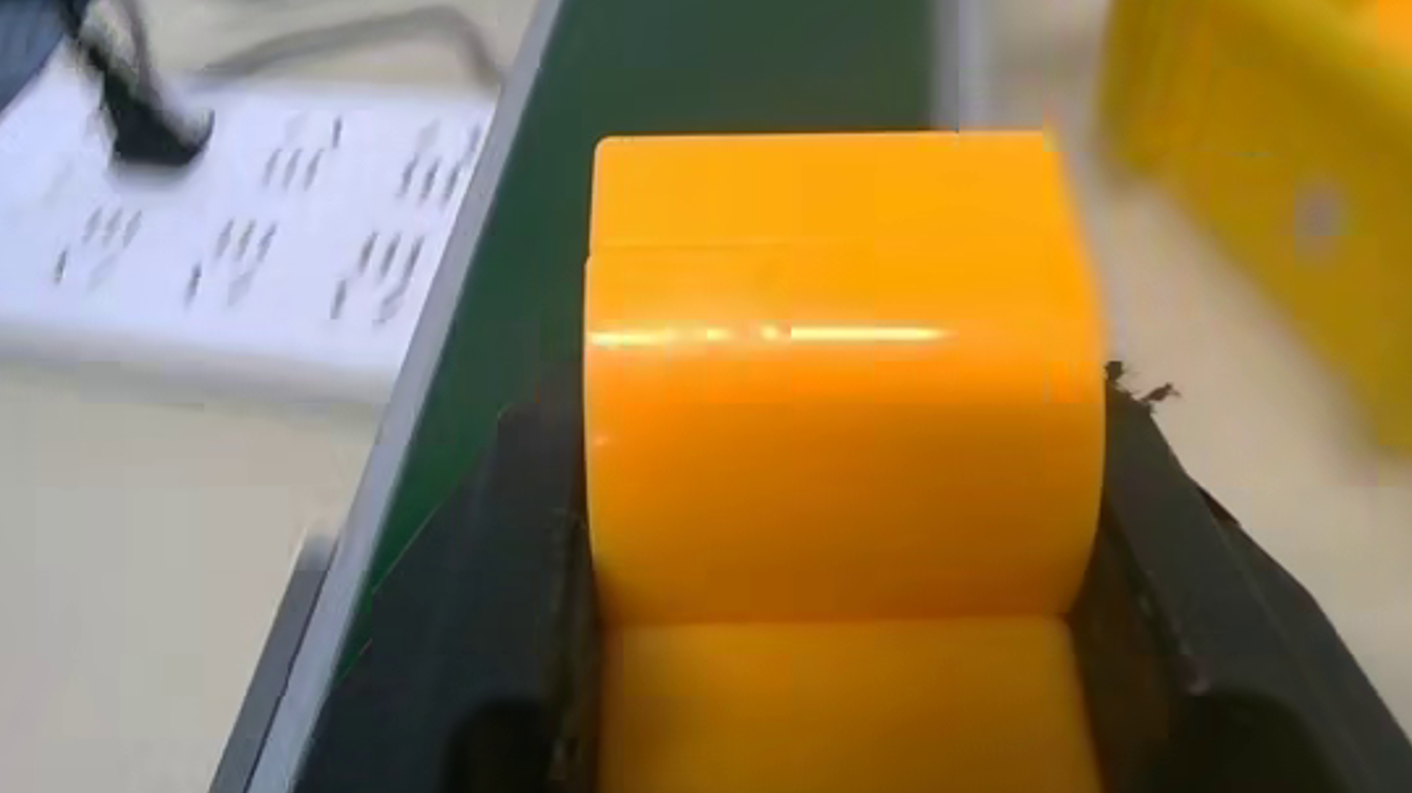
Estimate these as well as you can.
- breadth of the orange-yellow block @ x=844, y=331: 3.3 cm
